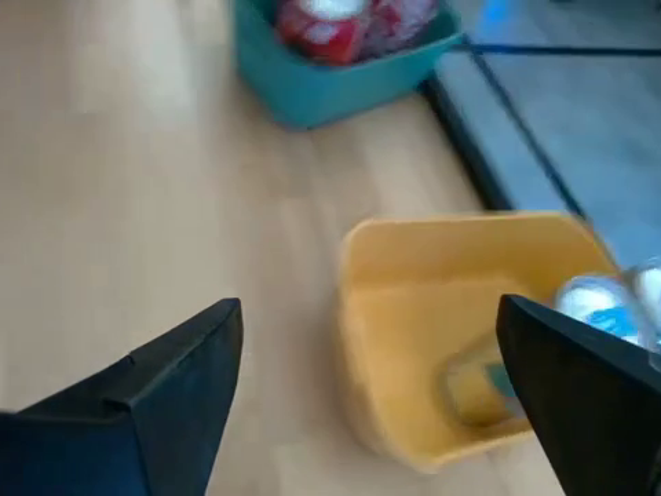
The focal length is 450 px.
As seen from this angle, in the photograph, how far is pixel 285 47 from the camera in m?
0.338

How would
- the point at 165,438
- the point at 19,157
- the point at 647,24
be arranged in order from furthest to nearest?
the point at 647,24 → the point at 19,157 → the point at 165,438

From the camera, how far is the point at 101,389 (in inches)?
2.49

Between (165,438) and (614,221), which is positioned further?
(614,221)

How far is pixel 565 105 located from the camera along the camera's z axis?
211.6 centimetres

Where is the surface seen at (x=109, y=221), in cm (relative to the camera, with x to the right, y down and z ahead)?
(-15.8, -1.9, 31.8)

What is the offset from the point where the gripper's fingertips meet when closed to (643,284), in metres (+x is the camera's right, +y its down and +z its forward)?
(0.156, 0.001, 0.127)

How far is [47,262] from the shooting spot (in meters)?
0.292

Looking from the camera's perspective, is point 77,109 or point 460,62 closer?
point 77,109

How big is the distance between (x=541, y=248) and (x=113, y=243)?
0.319 meters

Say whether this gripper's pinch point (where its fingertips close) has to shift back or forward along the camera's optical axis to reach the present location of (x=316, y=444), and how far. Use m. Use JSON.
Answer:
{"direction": "forward", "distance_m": 0.173}

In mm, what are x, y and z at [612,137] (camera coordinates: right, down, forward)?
(1324, -522, 2091)

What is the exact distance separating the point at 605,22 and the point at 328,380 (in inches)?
127.91

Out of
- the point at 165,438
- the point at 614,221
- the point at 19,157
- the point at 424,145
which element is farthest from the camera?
the point at 614,221

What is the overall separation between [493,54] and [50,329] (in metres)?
2.348

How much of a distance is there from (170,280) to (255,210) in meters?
0.087

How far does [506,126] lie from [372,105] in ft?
5.478

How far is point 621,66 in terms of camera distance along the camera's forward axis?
2.464 m

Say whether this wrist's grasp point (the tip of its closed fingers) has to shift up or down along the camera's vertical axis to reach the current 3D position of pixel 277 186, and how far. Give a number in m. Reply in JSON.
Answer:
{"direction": "up", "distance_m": 0.069}

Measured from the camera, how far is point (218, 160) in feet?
1.211

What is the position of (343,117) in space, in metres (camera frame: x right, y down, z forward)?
(0.012, -0.126, 0.431)

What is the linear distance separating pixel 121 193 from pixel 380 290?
0.680ft

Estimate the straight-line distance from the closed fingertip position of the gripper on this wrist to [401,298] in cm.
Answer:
24.4

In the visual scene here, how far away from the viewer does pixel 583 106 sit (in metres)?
2.154

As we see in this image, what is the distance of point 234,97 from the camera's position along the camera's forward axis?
1.340 ft

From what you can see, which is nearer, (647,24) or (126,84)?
(126,84)

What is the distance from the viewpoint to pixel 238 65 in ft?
1.369
